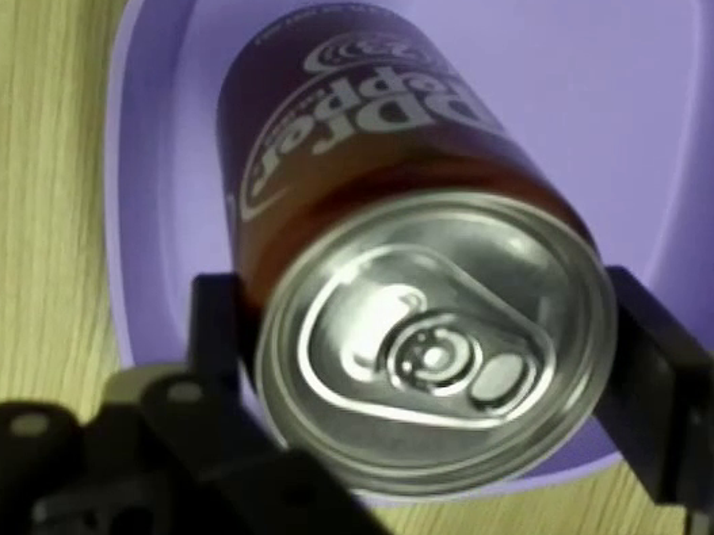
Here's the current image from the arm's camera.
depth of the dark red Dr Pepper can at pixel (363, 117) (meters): 0.167
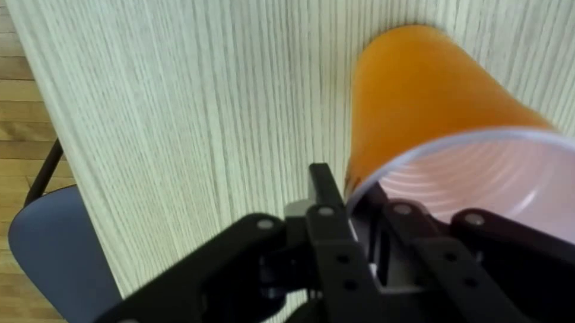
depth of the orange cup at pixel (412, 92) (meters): 0.162
